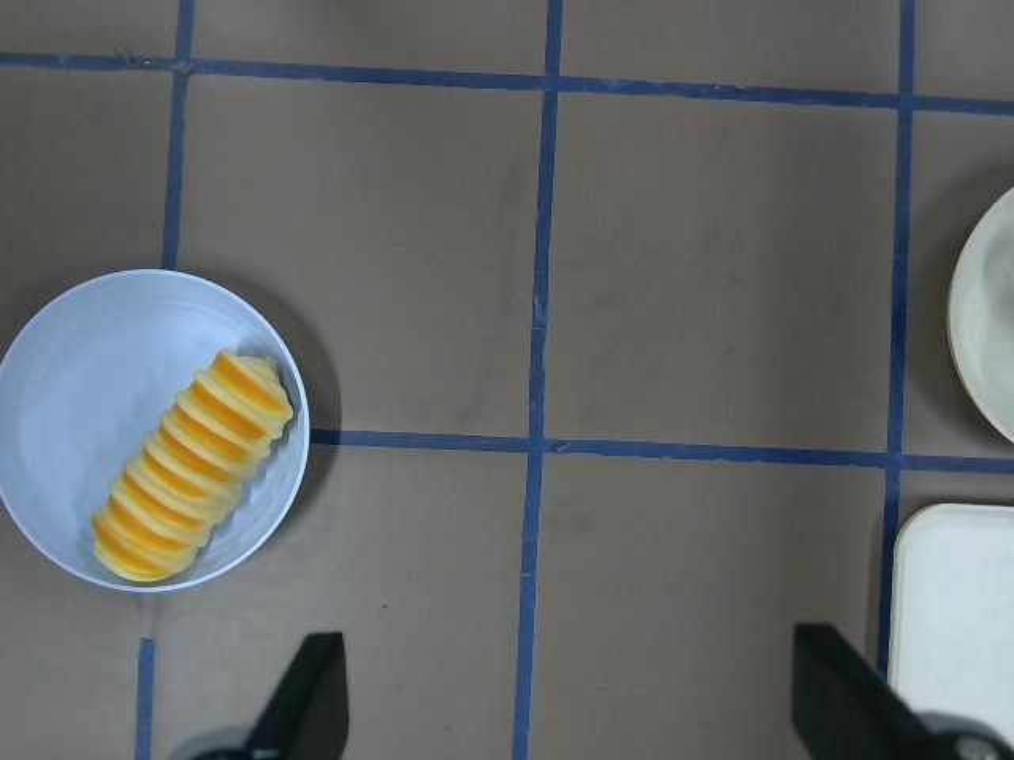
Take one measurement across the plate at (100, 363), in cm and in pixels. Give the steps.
Physical size ≈ 20.1 cm
Opposite edges: (154, 269), (154, 591)
Size in the image = 591 - 269 = 322 px
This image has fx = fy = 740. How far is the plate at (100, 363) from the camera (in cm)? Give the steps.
Distance = focal length * physical size / size in the image = 740 * 20.1 / 322 = 46.2 cm
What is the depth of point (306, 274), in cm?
48.5
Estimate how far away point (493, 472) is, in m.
0.485
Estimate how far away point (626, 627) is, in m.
0.486
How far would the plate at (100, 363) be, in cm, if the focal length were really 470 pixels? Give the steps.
Distance = focal length * physical size / size in the image = 470 * 20.1 / 322 = 29.3 cm
